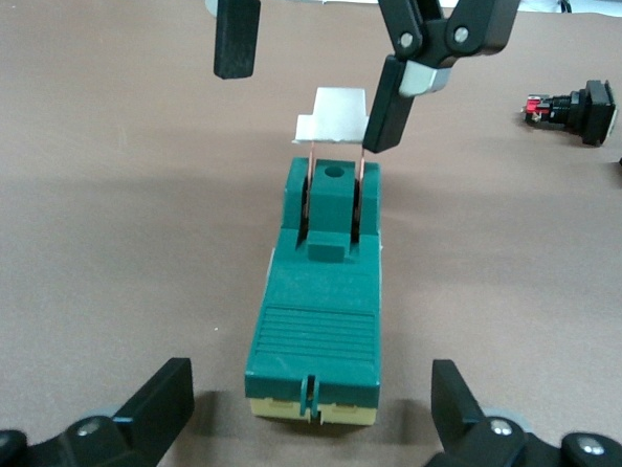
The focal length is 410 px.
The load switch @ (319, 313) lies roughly 4 centimeters from the fingertips.
